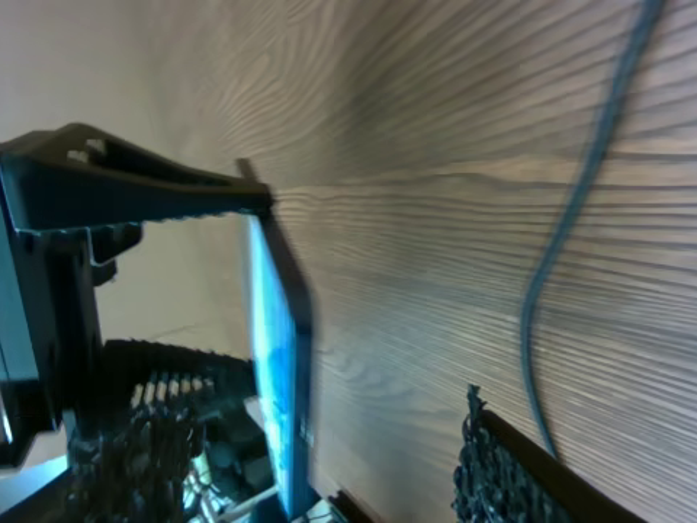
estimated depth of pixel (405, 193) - 30.2 centimeters.
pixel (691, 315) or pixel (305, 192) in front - Pixel (691, 315).
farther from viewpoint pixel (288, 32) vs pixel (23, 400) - Pixel (288, 32).
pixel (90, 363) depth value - 19.1 centimeters.
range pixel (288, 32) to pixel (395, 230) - 18.7 centimeters.
